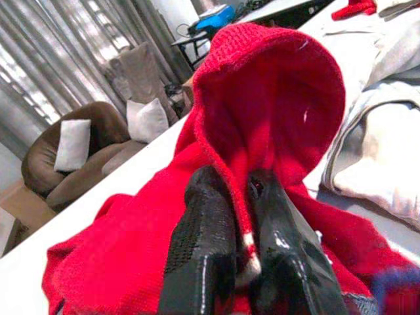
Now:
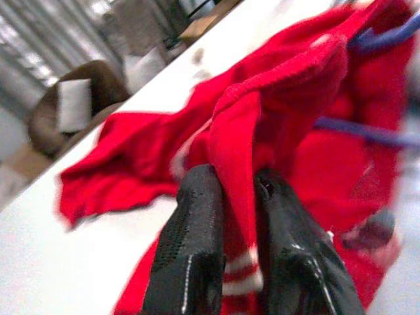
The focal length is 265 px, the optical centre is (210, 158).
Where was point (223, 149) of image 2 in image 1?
moved
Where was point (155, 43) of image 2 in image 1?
[158, 92]
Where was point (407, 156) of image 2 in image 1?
out of view
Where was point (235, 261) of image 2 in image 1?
on the gripper
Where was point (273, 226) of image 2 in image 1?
on the gripper
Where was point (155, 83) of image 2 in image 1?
[156, 143]
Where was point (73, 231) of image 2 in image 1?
out of view
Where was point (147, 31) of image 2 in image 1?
[151, 81]
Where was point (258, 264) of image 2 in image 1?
on the gripper
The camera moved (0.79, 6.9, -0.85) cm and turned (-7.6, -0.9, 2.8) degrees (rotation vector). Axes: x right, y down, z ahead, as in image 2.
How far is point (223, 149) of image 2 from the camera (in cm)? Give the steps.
Same point in image 1: it moved, so can't triangulate
Estimated depth ≈ 8.0 cm
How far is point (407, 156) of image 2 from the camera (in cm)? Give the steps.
Same point in image 1: out of view, so can't triangulate
Estimated depth ≈ 16.2 cm
